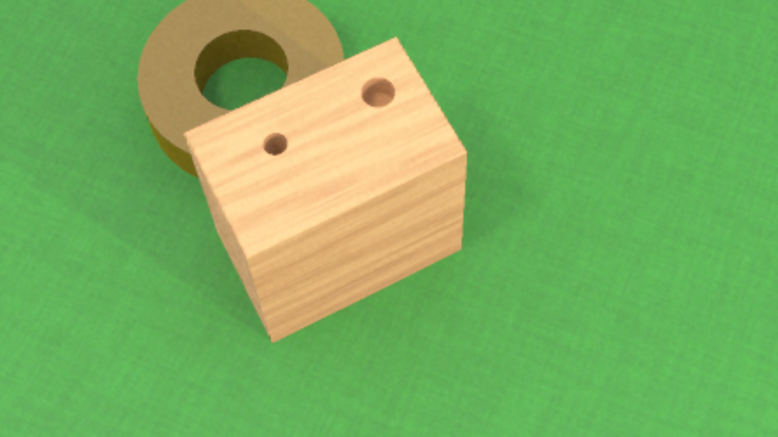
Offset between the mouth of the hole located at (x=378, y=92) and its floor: 0.9 cm
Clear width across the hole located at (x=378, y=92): 1.0 cm
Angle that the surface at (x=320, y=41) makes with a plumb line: 90 deg
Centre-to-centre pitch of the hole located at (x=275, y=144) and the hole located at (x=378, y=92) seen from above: 3.4 cm
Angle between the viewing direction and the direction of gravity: 24 deg
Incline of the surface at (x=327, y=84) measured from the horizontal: 0 deg
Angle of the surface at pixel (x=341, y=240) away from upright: 0 deg
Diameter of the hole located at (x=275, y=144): 0.7 cm
